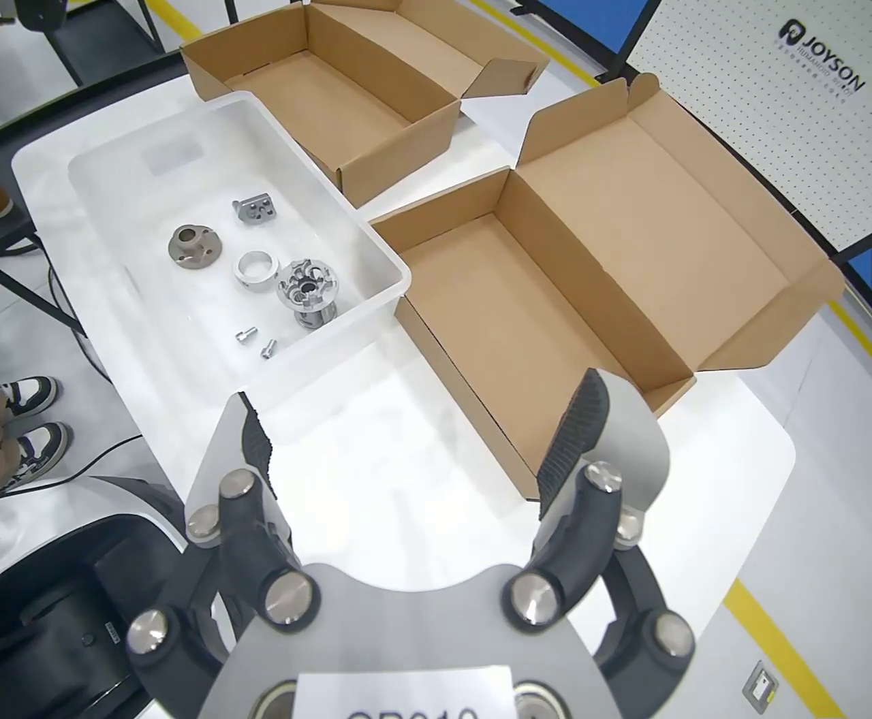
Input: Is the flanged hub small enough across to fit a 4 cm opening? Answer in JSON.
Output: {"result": false}
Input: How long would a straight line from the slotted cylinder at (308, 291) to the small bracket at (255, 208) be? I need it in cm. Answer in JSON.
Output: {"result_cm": 15.8}
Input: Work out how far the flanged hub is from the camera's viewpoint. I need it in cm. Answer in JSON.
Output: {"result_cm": 34.8}
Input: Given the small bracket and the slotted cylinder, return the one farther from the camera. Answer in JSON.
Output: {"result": "small bracket"}
